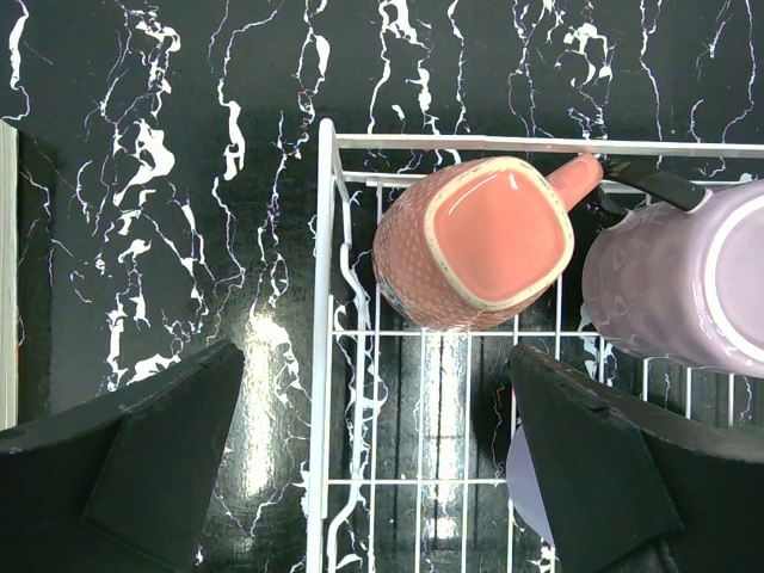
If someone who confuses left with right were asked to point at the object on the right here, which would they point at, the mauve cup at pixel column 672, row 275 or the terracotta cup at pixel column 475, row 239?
the terracotta cup

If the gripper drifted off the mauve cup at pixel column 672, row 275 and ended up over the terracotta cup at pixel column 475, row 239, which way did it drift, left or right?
left

